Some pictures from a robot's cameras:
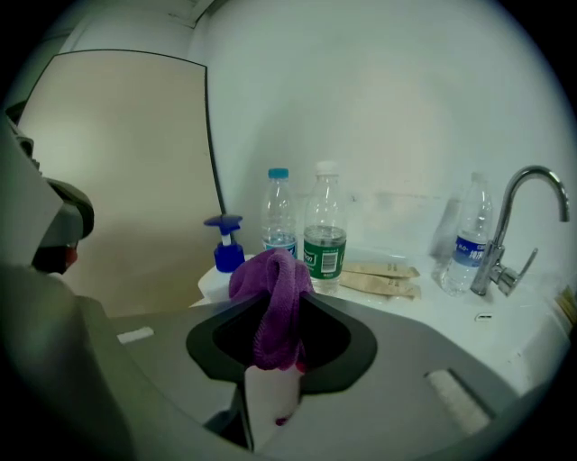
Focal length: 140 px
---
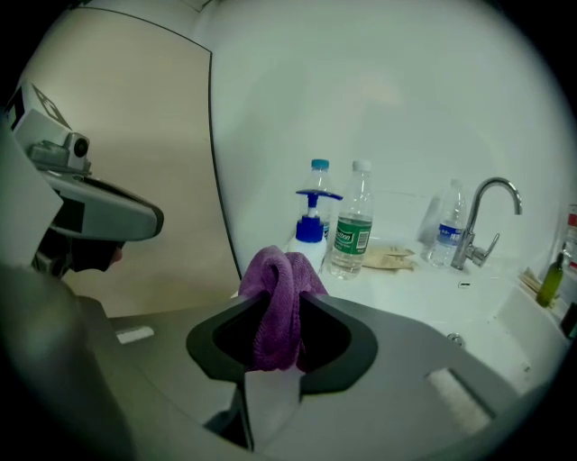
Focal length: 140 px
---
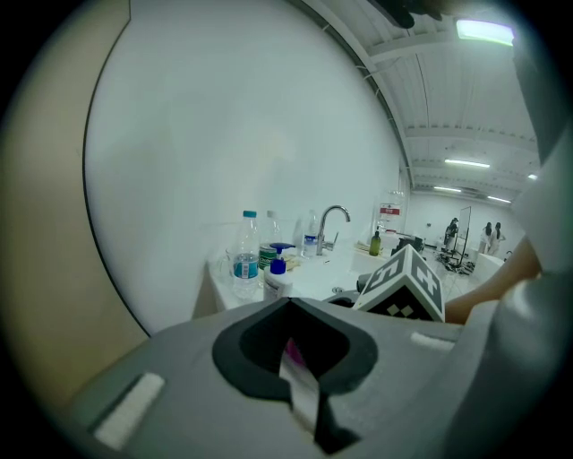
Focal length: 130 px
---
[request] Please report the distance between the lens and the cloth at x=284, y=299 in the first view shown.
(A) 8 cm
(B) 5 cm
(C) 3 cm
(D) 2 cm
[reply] (A)
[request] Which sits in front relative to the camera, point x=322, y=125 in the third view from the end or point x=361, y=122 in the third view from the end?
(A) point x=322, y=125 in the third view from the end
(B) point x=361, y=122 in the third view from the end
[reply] (B)
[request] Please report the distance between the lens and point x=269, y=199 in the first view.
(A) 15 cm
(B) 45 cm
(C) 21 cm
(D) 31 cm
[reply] (C)
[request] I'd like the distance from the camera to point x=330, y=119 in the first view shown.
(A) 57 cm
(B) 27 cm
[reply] (B)
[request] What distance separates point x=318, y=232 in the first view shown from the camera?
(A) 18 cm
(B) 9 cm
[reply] (A)
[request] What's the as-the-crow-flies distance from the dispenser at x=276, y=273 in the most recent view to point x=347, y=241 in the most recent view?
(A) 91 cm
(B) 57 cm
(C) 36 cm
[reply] (A)
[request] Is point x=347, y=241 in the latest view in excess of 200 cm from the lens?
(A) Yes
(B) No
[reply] (B)
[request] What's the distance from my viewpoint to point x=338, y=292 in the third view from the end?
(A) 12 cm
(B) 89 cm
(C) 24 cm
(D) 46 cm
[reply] (C)
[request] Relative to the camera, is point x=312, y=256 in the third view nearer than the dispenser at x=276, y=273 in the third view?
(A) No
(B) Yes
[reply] (A)
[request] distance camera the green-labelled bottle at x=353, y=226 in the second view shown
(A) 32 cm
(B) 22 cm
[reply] (B)
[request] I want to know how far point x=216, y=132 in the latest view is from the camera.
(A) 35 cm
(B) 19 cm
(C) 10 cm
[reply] (A)
